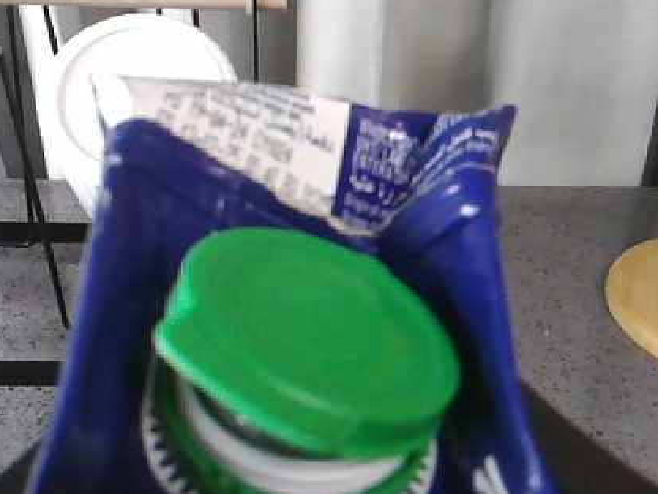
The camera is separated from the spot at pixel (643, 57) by 49.3 centimetres.
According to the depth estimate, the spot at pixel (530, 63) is 51.2 centimetres from the camera.
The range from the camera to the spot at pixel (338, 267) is 8.5 centimetres.
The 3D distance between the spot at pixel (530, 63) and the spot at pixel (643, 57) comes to 6.8 centimetres.
